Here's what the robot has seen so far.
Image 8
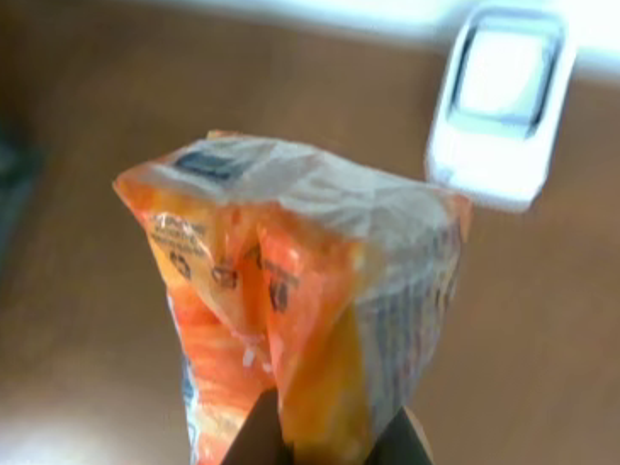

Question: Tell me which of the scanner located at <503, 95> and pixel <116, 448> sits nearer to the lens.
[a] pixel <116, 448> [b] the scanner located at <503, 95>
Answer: [b] the scanner located at <503, 95>

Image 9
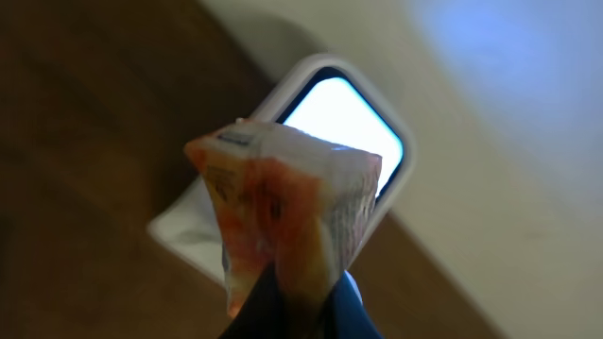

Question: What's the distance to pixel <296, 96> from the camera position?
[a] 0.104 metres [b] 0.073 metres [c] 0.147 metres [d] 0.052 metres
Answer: [c] 0.147 metres

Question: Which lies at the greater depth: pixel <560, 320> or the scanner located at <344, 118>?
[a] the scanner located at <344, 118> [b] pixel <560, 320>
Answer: [b] pixel <560, 320>

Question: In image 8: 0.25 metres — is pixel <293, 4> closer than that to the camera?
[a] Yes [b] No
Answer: [b] No

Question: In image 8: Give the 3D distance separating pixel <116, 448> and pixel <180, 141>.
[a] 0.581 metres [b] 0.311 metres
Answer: [b] 0.311 metres

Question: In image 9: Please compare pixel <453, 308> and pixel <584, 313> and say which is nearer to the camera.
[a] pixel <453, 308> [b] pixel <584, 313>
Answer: [b] pixel <584, 313>

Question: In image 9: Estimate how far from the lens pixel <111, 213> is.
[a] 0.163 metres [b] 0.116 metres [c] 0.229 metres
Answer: [a] 0.163 metres

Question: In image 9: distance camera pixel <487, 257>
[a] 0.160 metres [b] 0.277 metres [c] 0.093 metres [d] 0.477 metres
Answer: [b] 0.277 metres

